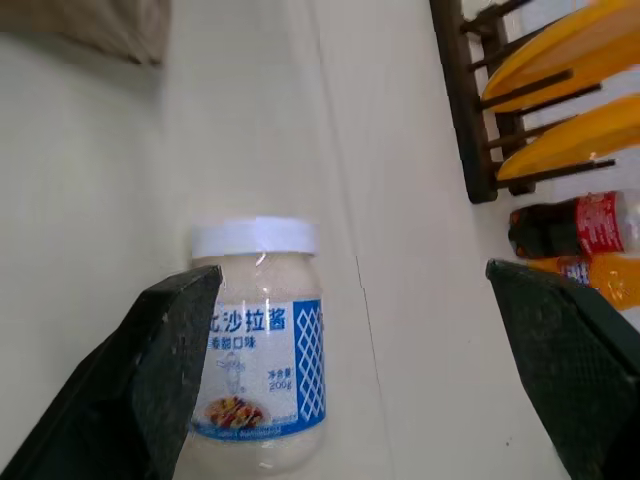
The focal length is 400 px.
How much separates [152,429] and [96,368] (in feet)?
0.045

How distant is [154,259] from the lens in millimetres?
151

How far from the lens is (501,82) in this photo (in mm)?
323

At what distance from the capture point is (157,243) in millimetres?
152

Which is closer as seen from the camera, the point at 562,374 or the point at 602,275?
the point at 562,374

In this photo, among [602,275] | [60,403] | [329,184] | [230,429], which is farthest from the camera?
[602,275]

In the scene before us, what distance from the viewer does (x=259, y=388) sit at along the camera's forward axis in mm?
132

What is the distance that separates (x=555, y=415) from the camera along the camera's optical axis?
0.074m

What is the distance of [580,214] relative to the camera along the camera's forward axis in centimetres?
34.8

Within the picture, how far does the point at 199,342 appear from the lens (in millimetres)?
86

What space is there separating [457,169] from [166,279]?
0.323 meters

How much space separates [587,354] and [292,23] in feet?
0.758

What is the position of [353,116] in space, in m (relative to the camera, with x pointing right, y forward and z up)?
(0.024, 0.259, 0.081)

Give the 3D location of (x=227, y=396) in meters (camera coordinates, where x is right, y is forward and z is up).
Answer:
(-0.029, 0.129, -0.052)

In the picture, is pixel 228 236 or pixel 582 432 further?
pixel 228 236

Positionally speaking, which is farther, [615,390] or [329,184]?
[329,184]

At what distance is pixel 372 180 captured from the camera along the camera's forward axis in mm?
263

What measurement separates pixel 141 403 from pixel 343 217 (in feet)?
0.616

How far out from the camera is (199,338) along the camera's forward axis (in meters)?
0.086

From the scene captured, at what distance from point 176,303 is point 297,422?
3.26 inches

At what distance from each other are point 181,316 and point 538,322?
69 millimetres

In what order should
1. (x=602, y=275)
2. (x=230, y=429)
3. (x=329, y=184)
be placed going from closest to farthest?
(x=230, y=429) → (x=329, y=184) → (x=602, y=275)

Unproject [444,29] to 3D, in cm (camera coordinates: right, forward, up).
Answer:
(11.7, 35.8, 19.2)
